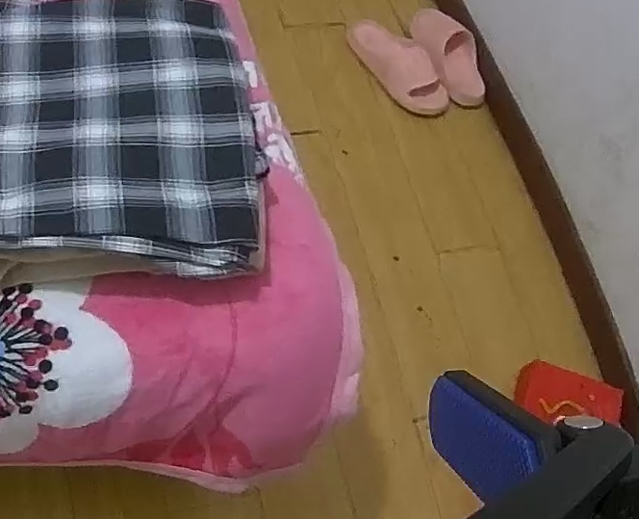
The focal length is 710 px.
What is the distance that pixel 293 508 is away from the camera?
964 mm

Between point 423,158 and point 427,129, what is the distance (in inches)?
2.66

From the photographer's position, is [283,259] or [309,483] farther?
[309,483]

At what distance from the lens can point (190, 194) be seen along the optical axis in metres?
0.502

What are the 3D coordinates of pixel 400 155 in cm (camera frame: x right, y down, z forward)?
(14.7, -18.3, 126.0)

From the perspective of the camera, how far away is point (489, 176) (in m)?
1.285

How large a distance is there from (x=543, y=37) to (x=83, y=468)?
3.378ft

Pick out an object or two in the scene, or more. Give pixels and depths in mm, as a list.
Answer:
- folded black-and-white checked cloth (106, 135): 506 mm

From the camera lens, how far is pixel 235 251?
496 mm

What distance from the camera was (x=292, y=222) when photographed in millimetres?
588

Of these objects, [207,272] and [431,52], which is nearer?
[207,272]

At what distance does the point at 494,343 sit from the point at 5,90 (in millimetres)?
873

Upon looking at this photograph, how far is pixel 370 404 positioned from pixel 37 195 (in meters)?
0.696

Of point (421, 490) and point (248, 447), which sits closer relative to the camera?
point (248, 447)

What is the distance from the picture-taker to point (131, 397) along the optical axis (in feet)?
1.695

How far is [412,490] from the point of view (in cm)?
101.4

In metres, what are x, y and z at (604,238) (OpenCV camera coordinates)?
(0.486, -0.029, 1.139)

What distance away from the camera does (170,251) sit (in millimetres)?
481
